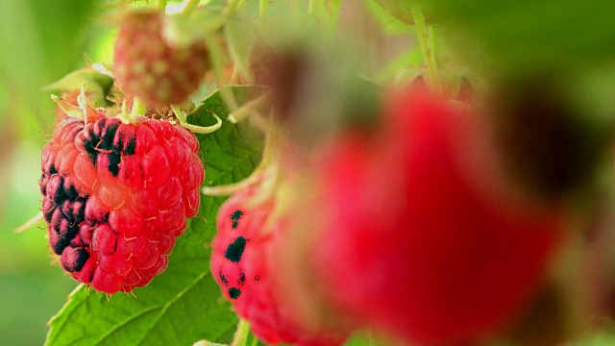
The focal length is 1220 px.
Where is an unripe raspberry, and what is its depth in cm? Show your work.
Location: (156, 61)
Endpoints: (119, 29), (192, 92)
Apparent size = √((192 - 119)² + (92 - 29)²) = 96 px
Real size ≈ 1.1 cm
Distance from the camera = focal length · real size / apparent size = 1220 · 1.1 / 96 = 14.0 cm
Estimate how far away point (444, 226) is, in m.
0.074
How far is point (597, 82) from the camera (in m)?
0.067
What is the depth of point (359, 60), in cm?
7.4
